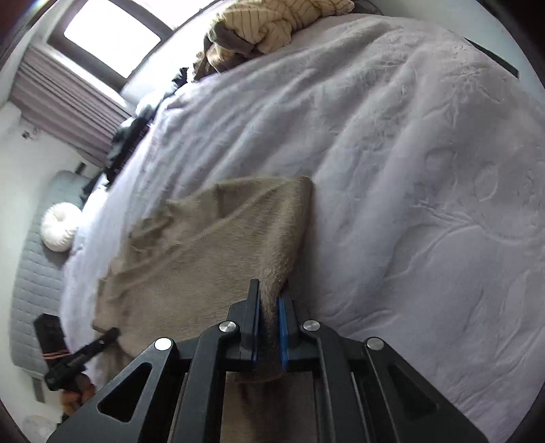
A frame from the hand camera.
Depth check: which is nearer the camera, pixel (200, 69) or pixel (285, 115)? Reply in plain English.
It's pixel (285, 115).

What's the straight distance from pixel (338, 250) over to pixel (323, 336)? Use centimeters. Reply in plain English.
Around 6.8 centimeters.

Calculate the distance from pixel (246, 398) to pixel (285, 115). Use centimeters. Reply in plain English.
About 26.0 centimeters apart.

